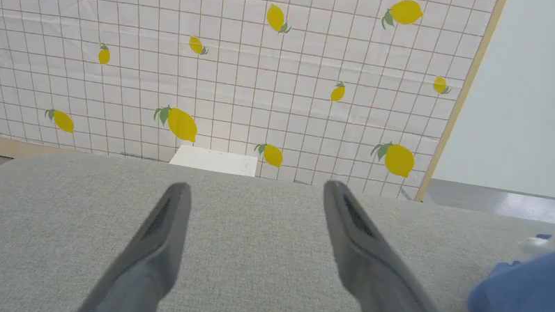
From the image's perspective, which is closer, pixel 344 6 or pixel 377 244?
pixel 377 244

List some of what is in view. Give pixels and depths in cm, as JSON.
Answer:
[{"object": "tiled lemon-print panel", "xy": [217, 69], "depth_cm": 84.4}]

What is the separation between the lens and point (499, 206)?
1.22 meters

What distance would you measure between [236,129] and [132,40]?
33.6 cm

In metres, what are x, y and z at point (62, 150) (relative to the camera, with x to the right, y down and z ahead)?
(-0.636, -0.018, 0.945)

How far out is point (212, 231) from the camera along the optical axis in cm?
31.2

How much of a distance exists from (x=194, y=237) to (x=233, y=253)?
0.04 metres

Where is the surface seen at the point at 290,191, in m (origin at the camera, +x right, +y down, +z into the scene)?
(0.014, 0.042, 0.419)

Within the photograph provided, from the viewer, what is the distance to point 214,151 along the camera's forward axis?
941 millimetres

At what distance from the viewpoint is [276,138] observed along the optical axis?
3.037 feet

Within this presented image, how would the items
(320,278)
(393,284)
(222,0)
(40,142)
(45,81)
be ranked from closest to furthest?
(393,284) < (320,278) < (222,0) < (45,81) < (40,142)

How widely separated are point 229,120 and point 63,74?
0.45 meters

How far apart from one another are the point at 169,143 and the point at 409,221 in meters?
0.71

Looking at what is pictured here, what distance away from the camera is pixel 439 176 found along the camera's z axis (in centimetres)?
117.2

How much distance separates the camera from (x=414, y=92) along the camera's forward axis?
869 mm

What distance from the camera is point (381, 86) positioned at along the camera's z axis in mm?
863

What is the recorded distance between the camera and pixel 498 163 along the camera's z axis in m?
1.15
